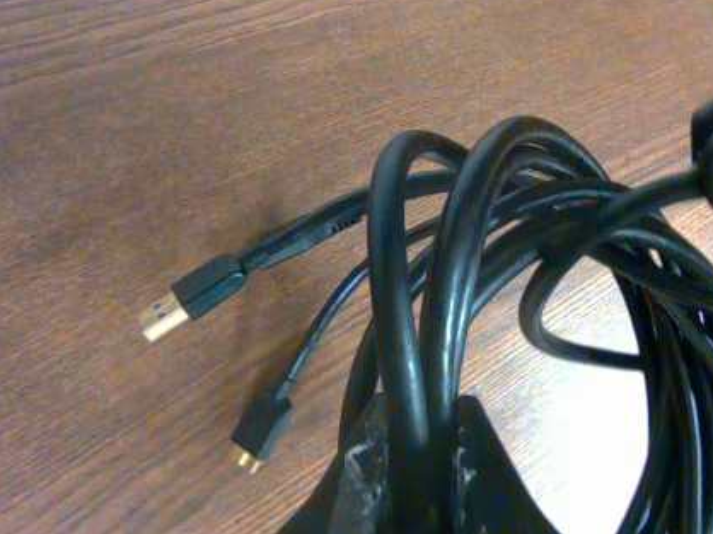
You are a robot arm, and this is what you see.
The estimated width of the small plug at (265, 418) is 1.6cm.
